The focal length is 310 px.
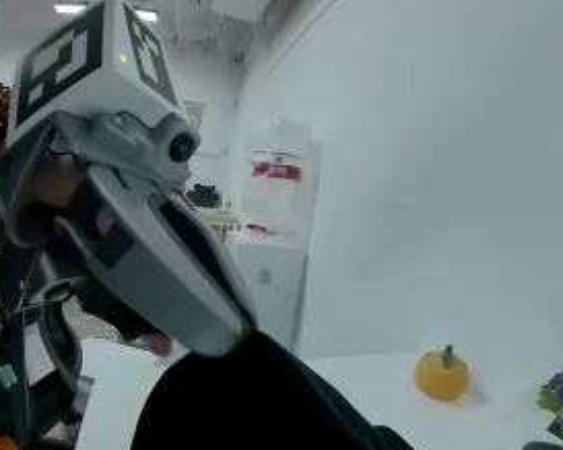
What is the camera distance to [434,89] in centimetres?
74.9

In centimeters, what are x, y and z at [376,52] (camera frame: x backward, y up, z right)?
(-112.5, 65.0, 30.3)

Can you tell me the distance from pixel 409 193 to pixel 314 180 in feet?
2.14

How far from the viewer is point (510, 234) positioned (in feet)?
1.46

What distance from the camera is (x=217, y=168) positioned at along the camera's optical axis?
214.08 inches

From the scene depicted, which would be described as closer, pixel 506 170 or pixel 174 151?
pixel 174 151

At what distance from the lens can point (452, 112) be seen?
664mm

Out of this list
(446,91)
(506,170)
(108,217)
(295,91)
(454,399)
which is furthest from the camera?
(295,91)

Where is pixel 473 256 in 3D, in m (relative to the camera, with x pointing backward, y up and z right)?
(-0.513, -0.043, 0.354)

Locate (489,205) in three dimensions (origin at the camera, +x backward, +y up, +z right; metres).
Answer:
(-0.504, 0.059, 0.373)

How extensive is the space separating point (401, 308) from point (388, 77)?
0.75 m

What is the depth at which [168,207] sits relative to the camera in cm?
19.0

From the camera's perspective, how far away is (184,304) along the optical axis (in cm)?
13.7

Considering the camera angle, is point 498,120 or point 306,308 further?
point 306,308

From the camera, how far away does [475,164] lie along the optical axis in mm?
564

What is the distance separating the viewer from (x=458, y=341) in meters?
0.49

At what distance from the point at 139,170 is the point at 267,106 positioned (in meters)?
2.93

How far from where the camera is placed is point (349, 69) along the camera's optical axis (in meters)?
1.33

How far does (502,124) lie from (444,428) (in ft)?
1.86

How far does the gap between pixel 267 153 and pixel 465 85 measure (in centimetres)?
83.5

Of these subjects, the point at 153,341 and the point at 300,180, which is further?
the point at 300,180

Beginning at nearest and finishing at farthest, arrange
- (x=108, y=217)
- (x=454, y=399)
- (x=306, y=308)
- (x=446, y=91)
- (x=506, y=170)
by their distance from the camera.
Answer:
(x=108, y=217) → (x=454, y=399) → (x=506, y=170) → (x=446, y=91) → (x=306, y=308)

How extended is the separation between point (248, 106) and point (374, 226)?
11.411 ft
